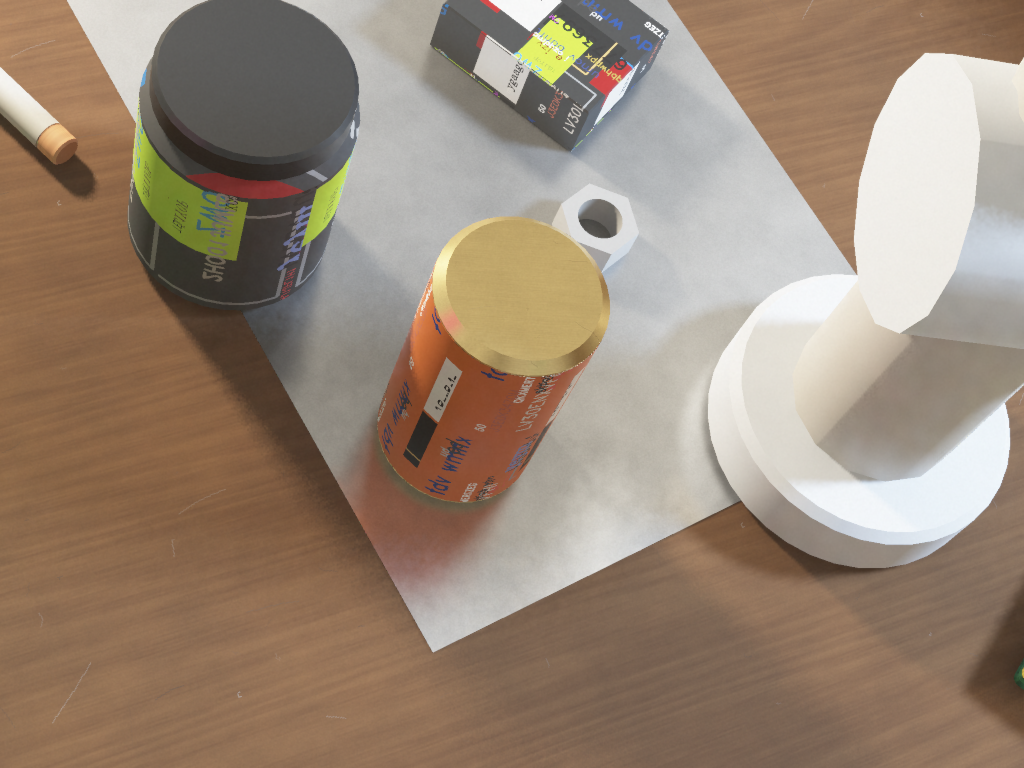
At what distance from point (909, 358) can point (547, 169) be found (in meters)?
0.22

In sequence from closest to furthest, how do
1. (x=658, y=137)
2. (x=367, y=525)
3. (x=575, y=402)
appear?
(x=367, y=525) → (x=575, y=402) → (x=658, y=137)

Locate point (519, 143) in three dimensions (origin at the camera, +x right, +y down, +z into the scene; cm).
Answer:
(0.3, -11.1, 81.9)

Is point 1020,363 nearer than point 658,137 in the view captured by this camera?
Yes

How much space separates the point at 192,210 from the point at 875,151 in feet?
0.84

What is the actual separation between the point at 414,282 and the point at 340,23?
0.458ft

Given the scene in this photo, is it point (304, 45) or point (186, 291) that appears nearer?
point (304, 45)

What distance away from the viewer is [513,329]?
2.064ft

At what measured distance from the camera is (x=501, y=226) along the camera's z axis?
2.125ft

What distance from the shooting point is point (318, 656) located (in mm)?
686

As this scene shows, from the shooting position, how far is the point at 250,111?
0.66 meters

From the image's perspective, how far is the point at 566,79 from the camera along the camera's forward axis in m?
0.80

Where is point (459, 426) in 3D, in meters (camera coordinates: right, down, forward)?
(-0.020, 0.016, 0.667)

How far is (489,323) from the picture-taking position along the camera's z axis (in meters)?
0.63

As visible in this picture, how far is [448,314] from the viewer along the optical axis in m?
0.63

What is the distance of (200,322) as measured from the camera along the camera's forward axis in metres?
0.74

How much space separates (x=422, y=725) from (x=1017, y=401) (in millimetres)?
325
